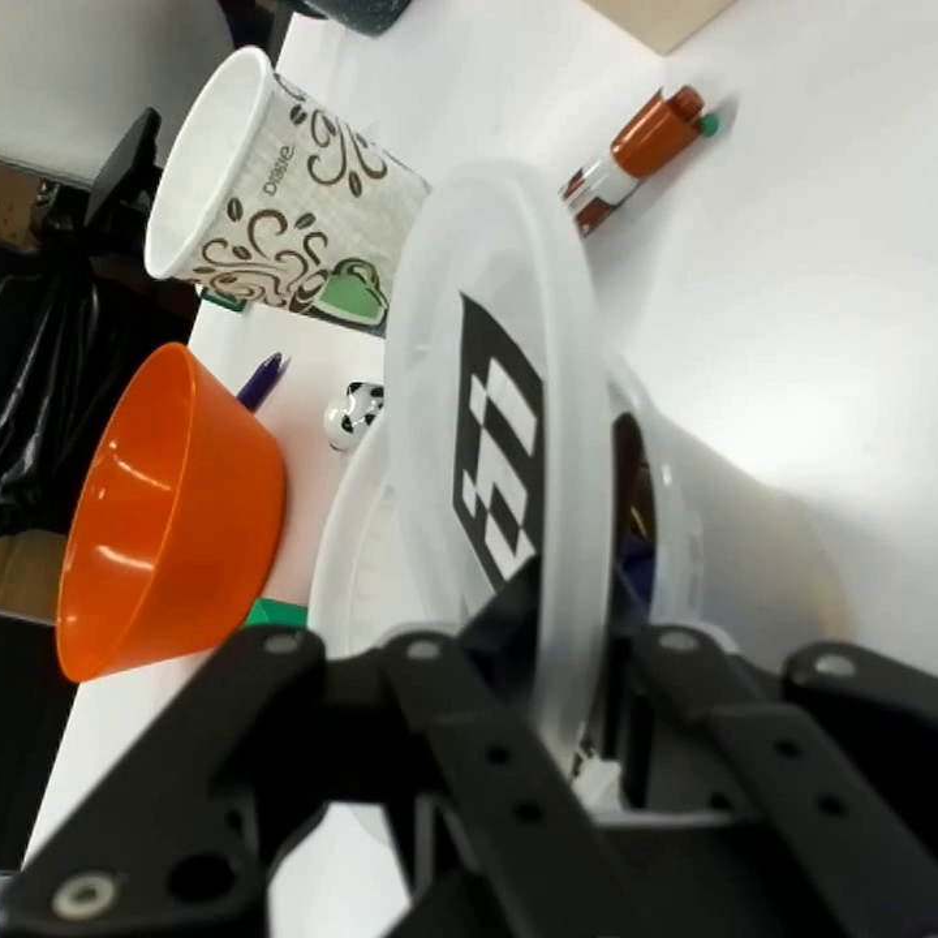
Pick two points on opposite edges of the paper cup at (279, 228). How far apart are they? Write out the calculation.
True span ≈ 7.7 cm
Endpoints: (256, 301), (319, 105)
Apparent span = √((319 - 256)² + (301 - 105)²) = 206 px
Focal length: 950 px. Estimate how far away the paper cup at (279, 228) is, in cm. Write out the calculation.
Depth = focal length · true span / apparent span = 950 · 7.7 / 206 = 35.5 cm
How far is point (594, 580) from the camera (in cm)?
14.1
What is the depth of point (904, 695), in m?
0.113
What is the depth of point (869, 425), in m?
0.214
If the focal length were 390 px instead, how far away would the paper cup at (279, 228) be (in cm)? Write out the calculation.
Depth = focal length · true span / apparent span = 390 · 7.7 / 206 = 14.6 cm
